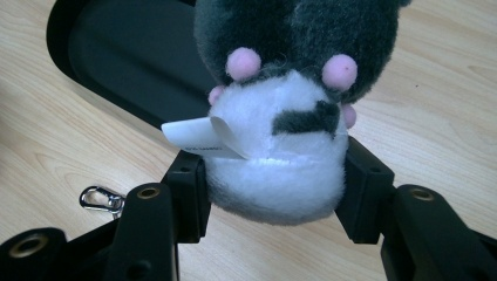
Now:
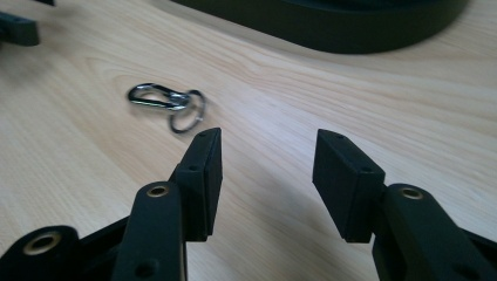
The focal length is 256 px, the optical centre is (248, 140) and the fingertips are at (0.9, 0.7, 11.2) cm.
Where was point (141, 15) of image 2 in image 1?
[68, 106]
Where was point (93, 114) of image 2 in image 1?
[58, 209]
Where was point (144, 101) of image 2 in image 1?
[92, 206]
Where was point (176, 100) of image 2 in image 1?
[117, 204]
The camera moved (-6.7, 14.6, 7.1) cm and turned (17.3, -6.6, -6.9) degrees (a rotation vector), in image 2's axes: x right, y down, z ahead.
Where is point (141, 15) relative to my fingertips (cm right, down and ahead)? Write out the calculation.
In image 1: (68, 106)
Lens distortion: small
Without the rotation = (68, 106) rotated by (-17.3, 6.6, 6.9) degrees = (110, 165)
Disparity in y = 165 − 15 = 150 px
Pixels from centre = 165 − 140 = 25 px
Depth = (focal length × move down − pixels from centre × move ahead) ÷ disparity = (256 × 14.6 − 25 × 7.1) ÷ 150 = (3737.6 − 177.5) ÷ 150 = 3560.1 ÷ 150 = 23.7 cm
Right of the camera ≈ -10.0 cm
Down from the camera ≈ -11.7 cm
From the fingertips = (right, down, depth) − fingertips = (-10.0, -11.7, 23.7) − (0.9, 0.7, 11.2) = (-10.9, -12.4, 12.5) cm
Between the fingers? no
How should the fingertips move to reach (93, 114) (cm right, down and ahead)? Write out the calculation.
In image 1: (58, 209)
Lens distortion: small
Without the rotation = (58, 209) rotated by (-17.3, 6.6, 6.9) degrees = (70, 268)
Disparity in y = 268 − 114 = 154 px
Pixels from centre = 268 − 140 = 128 px
Depth = (focal length × move down − pixels from centre × move ahead) ÷ disparity = (256 × 14.6 − 128 × 7.1) ÷ 154 = (3737.6 − 908.8) ÷ 154 = 2828.8 ÷ 154 = 18.4 cm
Right of the camera = (x − centre x) × depth ÷ focal length = (93 − 248) × 18.4 ÷ 256 = -11.1 cm
Down from the camera = (y − centre y) × depth ÷ focal length = (114 − 140) × 18.4 ÷ 256 = -1.9 cm
From the fingertips = (right, down, depth) − fingertips = (-11.1, -1.9, 18.4) − (0.9, 0.7, 11.2) = (-12.0, -2.6, 7.2) cm
Between the fingers? no
